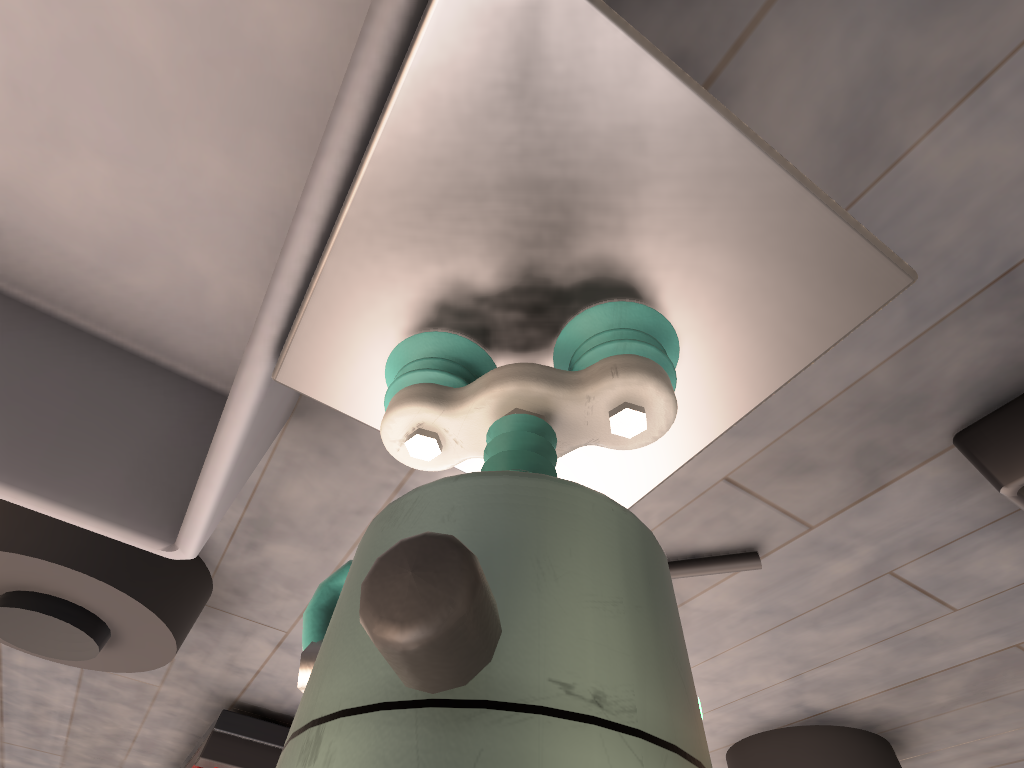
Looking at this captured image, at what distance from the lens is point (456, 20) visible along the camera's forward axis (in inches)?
3.52

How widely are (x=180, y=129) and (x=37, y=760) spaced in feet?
3.46

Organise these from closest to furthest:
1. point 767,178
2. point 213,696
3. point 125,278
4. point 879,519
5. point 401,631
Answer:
point 401,631 → point 767,178 → point 125,278 → point 879,519 → point 213,696

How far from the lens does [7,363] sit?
0.22m

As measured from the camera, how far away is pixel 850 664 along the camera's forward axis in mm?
422

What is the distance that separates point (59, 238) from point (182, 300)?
5.5cm

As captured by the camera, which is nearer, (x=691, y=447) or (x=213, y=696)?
(x=691, y=447)

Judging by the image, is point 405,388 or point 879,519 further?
point 879,519

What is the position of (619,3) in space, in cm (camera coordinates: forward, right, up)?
(16.9, 3.7, 13.1)

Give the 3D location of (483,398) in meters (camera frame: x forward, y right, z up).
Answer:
(0.110, -0.006, -0.003)

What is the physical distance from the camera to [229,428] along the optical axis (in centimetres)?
16.2

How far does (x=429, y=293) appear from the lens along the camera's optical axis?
0.12 m

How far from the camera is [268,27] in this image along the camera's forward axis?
6.81 inches

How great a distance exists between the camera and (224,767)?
521mm

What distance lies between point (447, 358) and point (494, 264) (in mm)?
28

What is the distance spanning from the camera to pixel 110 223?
22.0 cm

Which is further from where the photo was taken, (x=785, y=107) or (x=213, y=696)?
(x=213, y=696)

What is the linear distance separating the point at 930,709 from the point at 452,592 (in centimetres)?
64.6

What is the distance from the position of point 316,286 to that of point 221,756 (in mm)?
632

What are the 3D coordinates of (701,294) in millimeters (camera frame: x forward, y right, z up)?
(118, 46, 21)

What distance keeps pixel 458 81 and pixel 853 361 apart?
241 mm

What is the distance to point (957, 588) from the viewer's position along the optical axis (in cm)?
35.0

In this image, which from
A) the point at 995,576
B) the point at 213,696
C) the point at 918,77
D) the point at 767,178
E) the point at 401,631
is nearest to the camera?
the point at 401,631
